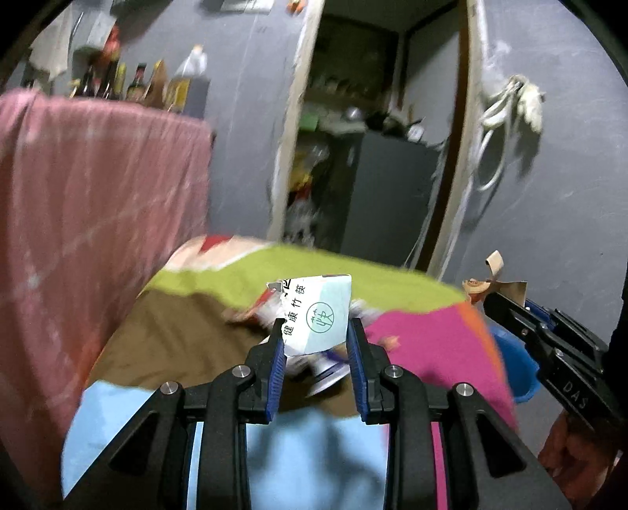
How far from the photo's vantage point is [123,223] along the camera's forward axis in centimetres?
23.8

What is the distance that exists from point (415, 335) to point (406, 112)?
184.0cm

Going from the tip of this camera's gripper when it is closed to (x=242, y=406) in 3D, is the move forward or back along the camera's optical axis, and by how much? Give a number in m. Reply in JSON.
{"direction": "back", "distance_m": 0.065}

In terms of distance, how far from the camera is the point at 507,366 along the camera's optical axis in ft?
1.31

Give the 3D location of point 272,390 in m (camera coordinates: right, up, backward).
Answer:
(-0.015, -0.046, -0.078)

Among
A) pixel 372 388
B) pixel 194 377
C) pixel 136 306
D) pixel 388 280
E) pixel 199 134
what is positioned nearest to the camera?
pixel 372 388

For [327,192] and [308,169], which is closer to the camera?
[327,192]

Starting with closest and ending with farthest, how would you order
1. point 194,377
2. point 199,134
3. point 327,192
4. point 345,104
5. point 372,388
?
point 372,388 < point 194,377 < point 199,134 < point 327,192 < point 345,104

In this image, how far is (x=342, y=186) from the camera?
1.26 metres

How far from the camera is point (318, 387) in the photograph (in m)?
0.17

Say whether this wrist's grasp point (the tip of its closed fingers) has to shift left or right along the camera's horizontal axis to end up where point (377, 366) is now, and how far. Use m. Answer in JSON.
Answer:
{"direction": "right", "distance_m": 0.024}

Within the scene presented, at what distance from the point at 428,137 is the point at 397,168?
47.0 cm

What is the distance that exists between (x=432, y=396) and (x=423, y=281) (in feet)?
1.10

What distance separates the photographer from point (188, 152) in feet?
1.38

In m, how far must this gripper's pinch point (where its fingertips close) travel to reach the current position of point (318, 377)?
0.07

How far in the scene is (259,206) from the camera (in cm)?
75.1

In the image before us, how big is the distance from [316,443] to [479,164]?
42.37 inches

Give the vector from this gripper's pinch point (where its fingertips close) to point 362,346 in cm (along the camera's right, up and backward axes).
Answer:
(2.0, 0.0, 3.5)

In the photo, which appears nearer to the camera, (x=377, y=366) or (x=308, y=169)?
(x=377, y=366)

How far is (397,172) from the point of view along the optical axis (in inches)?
44.55

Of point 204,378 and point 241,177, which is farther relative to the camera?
point 241,177

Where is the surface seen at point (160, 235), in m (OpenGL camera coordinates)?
(-0.269, 0.051, -0.354)

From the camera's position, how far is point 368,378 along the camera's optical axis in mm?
76

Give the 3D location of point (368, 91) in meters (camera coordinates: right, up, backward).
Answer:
(0.457, 1.482, -1.643)

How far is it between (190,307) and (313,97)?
6.495 feet

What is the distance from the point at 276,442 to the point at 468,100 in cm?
119.2

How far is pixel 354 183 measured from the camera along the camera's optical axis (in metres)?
1.12
